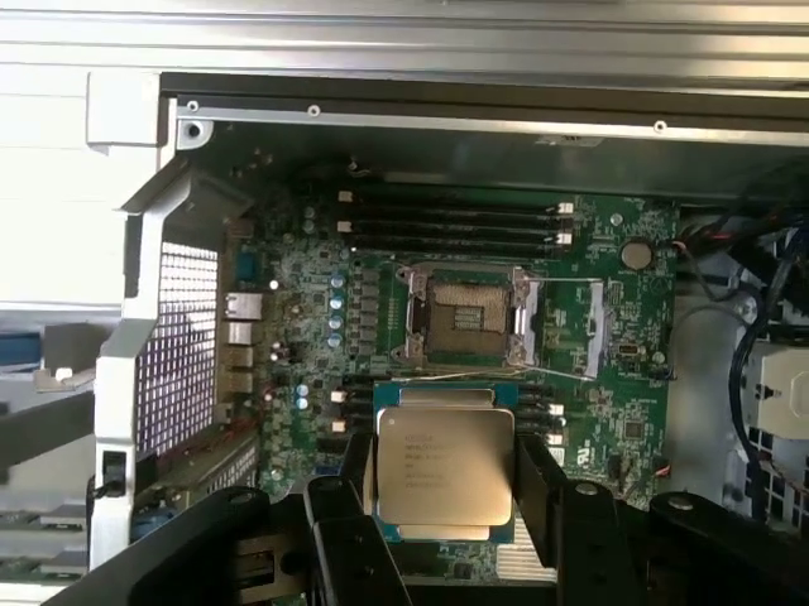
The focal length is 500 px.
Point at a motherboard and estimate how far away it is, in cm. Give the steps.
Position in the image: (535, 291)
Opposite edges: (230, 336), (668, 347)
Size in the image = sqrt((668 - 230)^2 + (347 - 336)^2) = 438 px
Physical size: about 30.2 cm
Distance from the camera = focal length * physical size / size in the image = 500 * 30.2 / 438 = 34.5 cm
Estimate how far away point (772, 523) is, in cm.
32.8
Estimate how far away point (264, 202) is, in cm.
35.6
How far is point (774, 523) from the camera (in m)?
0.327
